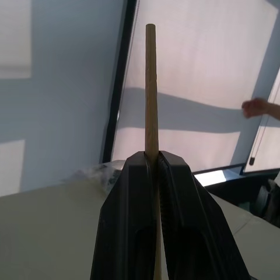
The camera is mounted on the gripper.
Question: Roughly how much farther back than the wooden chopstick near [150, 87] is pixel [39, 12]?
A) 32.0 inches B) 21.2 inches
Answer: B) 21.2 inches

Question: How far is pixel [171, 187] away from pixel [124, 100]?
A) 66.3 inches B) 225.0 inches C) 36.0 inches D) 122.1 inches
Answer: C) 36.0 inches

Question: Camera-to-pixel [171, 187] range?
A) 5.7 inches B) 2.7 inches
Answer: B) 2.7 inches

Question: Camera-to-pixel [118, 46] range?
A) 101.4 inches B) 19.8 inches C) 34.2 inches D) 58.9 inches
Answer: C) 34.2 inches

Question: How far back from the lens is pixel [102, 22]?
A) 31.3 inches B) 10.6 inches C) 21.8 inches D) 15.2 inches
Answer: A) 31.3 inches

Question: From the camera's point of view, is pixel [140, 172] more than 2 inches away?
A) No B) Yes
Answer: B) Yes

